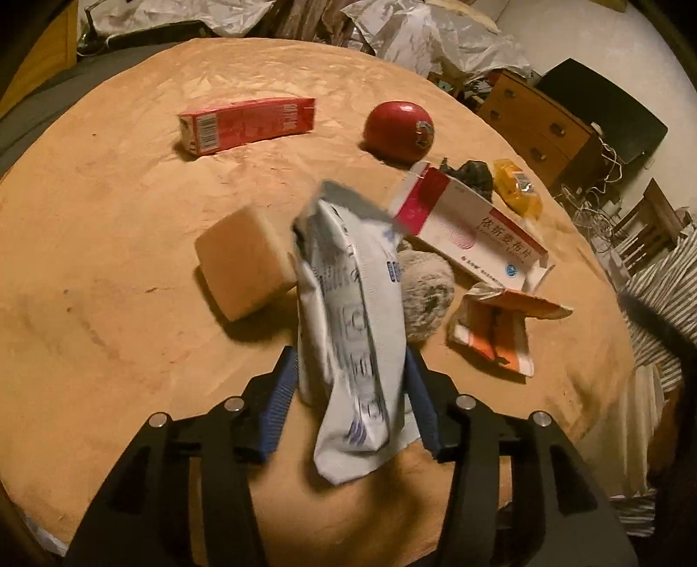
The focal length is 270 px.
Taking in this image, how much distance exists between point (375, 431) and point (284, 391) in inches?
1.53

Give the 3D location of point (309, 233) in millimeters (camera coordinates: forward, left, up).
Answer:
(113, 18, 24)

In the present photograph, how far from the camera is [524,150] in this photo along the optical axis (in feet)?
3.41

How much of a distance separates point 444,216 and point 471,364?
0.342ft

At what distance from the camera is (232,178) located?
0.17 metres

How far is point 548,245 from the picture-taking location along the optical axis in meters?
0.29

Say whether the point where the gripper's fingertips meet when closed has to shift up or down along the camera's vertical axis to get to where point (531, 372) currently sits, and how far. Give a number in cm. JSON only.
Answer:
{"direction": "down", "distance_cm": 2.7}

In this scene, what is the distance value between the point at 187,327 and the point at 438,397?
0.376 feet

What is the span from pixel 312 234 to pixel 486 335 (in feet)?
0.44

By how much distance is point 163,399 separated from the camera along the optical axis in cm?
9.1

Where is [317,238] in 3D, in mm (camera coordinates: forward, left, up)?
(111, 14, 21)

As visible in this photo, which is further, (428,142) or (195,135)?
(428,142)

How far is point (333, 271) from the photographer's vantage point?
0.342ft

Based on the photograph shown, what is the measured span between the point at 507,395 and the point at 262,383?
159mm

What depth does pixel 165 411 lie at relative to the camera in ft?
0.29

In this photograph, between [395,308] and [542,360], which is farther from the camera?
[542,360]

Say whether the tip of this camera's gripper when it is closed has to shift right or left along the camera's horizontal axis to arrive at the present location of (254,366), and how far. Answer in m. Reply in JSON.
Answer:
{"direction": "left", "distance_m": 0.045}

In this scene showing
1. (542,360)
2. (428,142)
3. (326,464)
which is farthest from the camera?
(428,142)

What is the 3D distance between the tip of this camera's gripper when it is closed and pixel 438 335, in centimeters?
6.3

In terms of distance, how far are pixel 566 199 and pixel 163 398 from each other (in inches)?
53.61

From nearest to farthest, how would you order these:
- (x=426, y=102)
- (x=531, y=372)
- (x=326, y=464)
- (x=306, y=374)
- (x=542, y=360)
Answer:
(x=326, y=464) → (x=306, y=374) → (x=531, y=372) → (x=542, y=360) → (x=426, y=102)

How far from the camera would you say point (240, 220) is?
110 mm

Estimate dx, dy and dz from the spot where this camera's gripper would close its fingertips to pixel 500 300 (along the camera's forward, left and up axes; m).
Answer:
(0.018, -0.094, 0.028)

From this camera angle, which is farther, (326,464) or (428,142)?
(428,142)

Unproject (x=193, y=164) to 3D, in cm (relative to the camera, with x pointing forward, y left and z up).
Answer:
(17.1, 12.6, 10.0)

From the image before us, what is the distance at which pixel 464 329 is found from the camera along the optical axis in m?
0.16

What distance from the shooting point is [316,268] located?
0.361 ft
